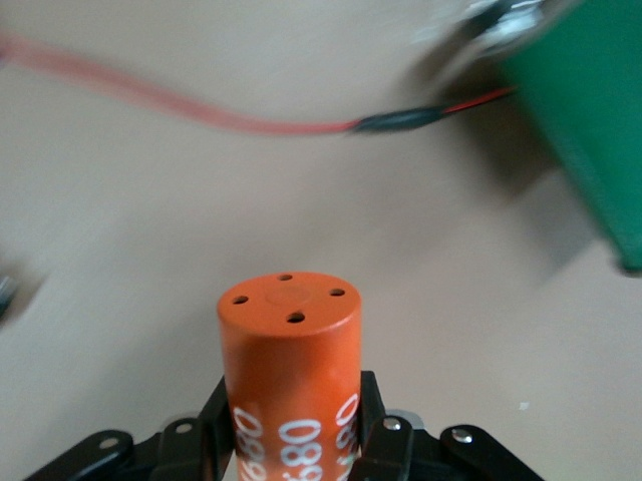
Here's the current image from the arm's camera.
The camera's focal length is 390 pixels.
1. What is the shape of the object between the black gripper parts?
A cylinder
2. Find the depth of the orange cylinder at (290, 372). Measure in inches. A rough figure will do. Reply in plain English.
Seen from the camera, the orange cylinder at (290, 372) lies at a depth of 4 in.
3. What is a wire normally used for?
Carrying electricity or electrical signals
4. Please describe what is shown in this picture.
An object with white numerals stands between black gripper parts at the bottom, with a wire and part of a green object on the pale surface beyond.
